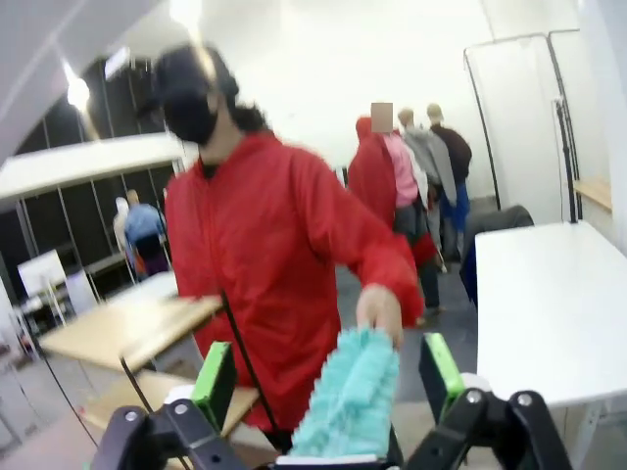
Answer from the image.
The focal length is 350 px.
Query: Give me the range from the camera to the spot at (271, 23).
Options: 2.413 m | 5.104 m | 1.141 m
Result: 5.104 m
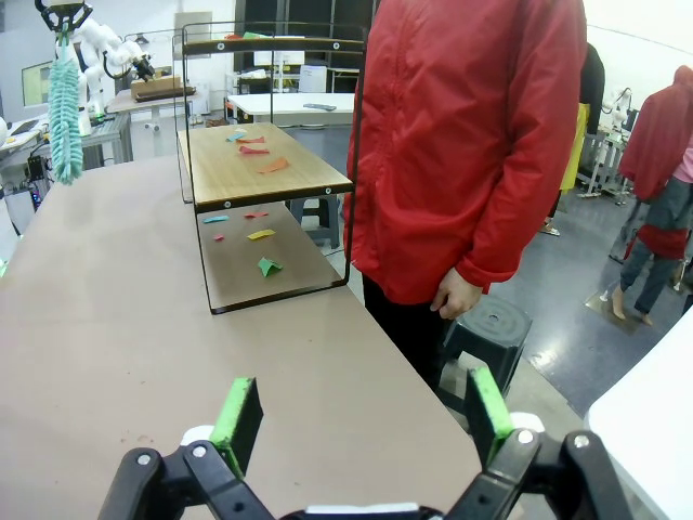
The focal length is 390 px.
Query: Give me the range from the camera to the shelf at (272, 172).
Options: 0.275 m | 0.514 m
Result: 0.514 m
